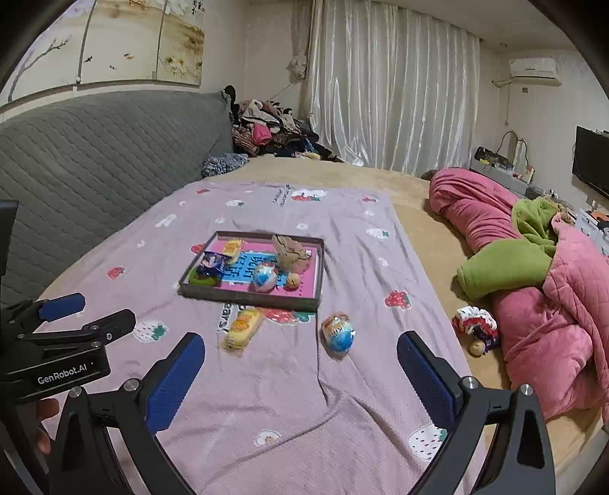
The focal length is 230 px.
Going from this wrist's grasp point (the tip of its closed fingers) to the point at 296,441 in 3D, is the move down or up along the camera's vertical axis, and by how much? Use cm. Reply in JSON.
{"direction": "down", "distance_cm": 19.0}

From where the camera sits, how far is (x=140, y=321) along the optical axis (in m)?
0.38

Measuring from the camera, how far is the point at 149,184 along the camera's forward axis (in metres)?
0.87

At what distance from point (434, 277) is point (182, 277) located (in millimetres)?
621

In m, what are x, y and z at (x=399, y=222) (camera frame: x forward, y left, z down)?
(0.787, -0.349, -0.157)

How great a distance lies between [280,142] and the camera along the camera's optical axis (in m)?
1.81

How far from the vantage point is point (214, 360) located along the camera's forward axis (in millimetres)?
338

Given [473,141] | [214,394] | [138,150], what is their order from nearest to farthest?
[214,394] → [138,150] → [473,141]

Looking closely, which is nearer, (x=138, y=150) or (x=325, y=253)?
(x=325, y=253)

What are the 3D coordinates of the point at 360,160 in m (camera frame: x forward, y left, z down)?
(2.320, -0.634, -1.155)

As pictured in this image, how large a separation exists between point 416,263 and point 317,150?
197.5 cm

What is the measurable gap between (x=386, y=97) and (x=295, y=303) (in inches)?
106.13

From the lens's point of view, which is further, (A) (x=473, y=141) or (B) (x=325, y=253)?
(A) (x=473, y=141)

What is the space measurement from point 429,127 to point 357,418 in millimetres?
3035

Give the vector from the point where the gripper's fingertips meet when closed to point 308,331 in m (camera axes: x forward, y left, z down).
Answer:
(0.276, -0.009, 0.080)

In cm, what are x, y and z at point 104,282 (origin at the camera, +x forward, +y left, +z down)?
(44.1, 51.3, 4.2)

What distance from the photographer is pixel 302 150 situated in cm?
193.9

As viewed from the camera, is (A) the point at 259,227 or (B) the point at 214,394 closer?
(B) the point at 214,394

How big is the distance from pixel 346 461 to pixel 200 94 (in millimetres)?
2041

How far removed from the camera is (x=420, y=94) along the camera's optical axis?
1.92 metres

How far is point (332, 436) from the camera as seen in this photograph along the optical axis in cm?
24.7

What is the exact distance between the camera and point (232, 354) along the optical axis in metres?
0.35

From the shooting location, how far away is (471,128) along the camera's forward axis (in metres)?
2.04

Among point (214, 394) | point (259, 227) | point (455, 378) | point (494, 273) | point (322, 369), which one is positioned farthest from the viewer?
point (259, 227)

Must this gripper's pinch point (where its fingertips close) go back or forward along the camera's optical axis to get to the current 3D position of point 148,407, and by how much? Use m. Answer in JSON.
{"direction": "back", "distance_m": 0.075}

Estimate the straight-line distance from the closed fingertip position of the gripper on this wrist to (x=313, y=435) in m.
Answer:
0.22
